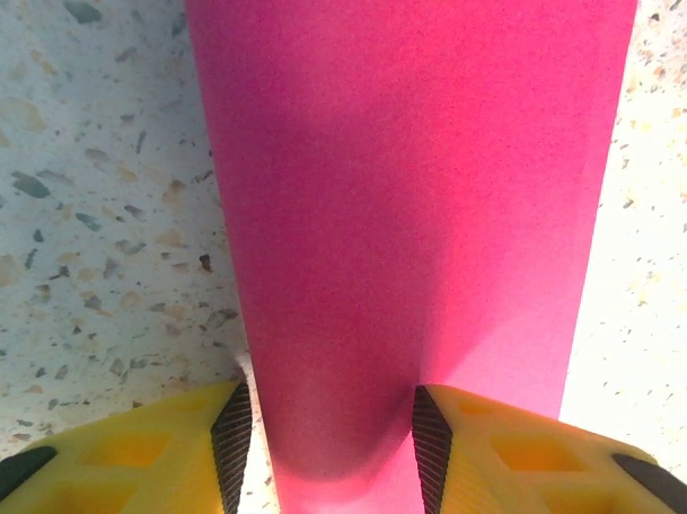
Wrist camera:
The distance from the fingertips to the pink paper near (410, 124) is 5.9 centimetres.
